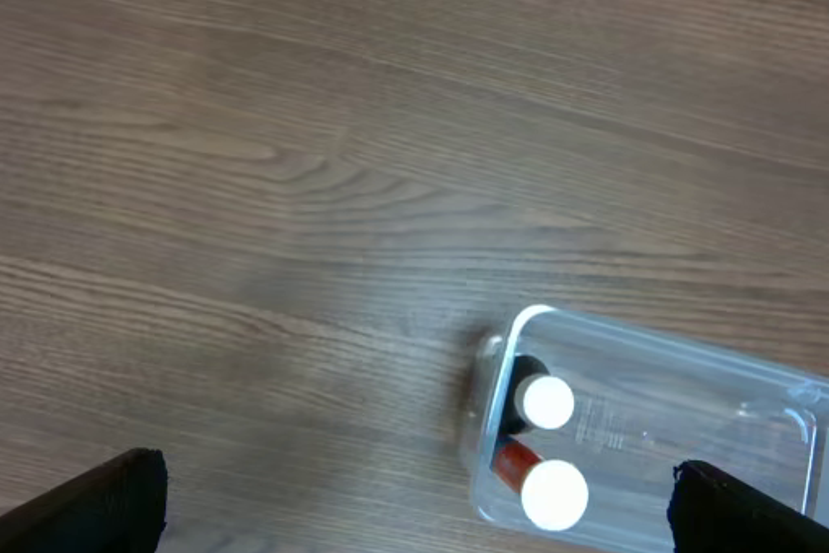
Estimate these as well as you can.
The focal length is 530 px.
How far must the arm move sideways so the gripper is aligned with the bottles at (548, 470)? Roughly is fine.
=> 0.07 meters to the right.
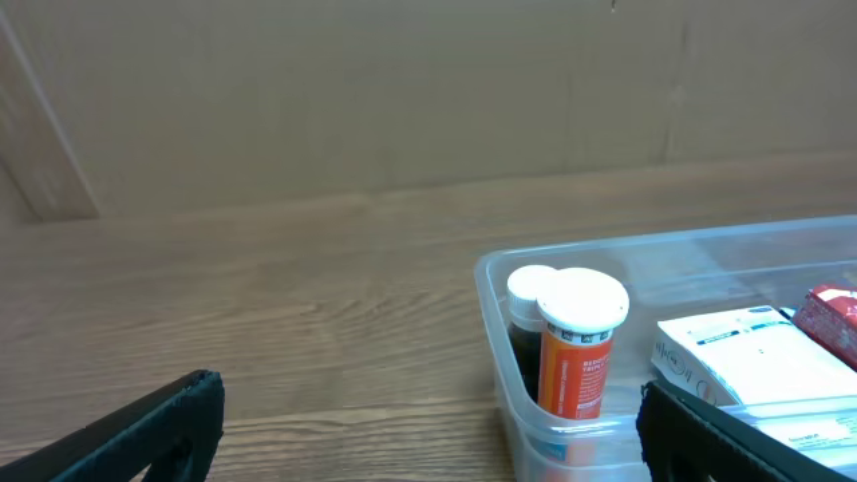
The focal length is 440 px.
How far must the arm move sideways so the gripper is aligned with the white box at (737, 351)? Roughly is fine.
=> 0.18 meters to the right.
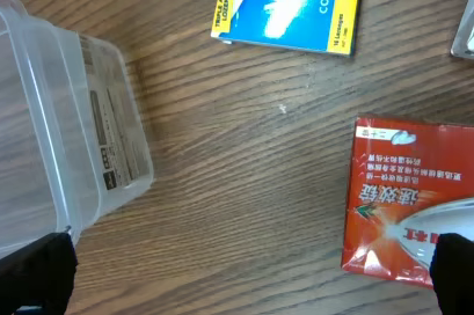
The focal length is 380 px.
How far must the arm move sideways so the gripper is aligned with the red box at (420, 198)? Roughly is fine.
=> 0.09 meters to the right.
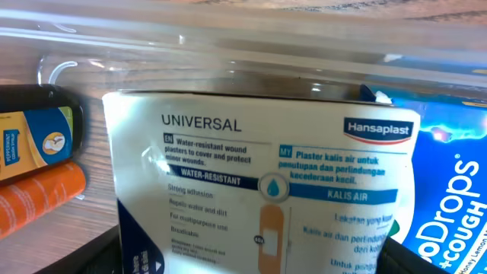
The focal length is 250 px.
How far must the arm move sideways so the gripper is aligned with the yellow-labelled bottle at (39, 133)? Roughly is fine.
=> 0.12 meters to the left.
